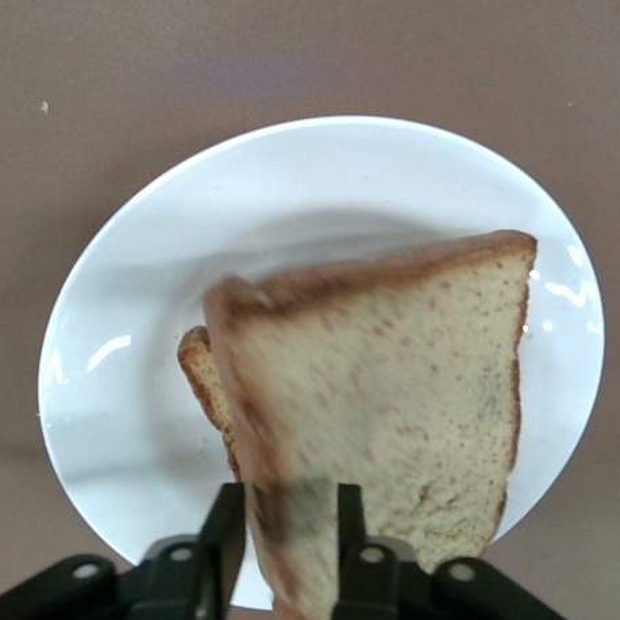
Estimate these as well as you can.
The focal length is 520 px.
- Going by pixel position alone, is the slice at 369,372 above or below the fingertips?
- above
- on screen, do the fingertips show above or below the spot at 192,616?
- above
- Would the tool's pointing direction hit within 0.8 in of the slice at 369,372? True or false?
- false
